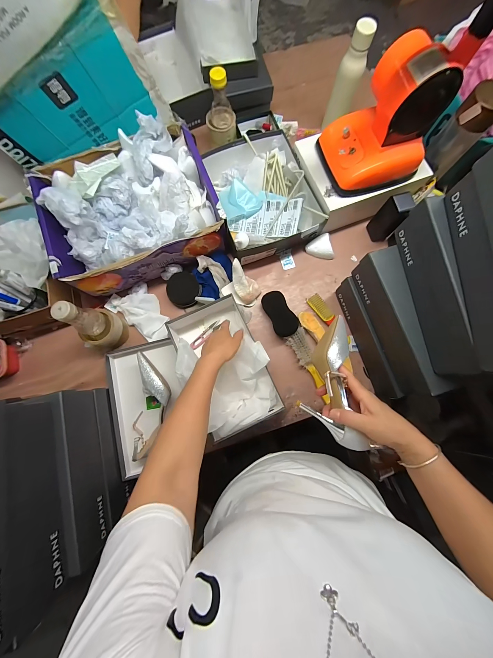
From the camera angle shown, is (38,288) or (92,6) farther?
(38,288)

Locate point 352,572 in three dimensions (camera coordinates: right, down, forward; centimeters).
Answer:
(8.9, 20.5, 20.0)

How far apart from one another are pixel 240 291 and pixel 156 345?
268 millimetres

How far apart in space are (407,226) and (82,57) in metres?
0.693

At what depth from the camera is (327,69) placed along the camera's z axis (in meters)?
0.760

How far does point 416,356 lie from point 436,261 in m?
0.171

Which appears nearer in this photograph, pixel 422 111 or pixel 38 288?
pixel 422 111

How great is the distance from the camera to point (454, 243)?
0.375 meters

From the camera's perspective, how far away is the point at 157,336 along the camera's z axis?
2.096 feet

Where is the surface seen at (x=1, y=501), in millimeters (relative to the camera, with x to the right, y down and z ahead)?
(-322, 226, 311)

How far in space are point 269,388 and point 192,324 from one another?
0.863 feet

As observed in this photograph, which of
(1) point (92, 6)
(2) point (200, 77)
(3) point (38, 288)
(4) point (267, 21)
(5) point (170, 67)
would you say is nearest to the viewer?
(1) point (92, 6)

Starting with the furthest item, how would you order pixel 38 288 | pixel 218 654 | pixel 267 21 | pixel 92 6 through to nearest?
pixel 267 21
pixel 38 288
pixel 92 6
pixel 218 654

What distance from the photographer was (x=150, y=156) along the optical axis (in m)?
0.566

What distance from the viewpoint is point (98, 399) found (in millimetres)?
538

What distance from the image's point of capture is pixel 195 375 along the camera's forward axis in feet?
1.371

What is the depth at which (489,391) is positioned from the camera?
71.6 cm

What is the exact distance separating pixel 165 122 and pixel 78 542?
2.900 feet

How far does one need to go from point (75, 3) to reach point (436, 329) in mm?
817

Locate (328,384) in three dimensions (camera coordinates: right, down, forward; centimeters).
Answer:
(12.4, 8.4, 35.6)

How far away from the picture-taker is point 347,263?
680 mm

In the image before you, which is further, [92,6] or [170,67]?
[170,67]

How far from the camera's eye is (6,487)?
32.1 cm
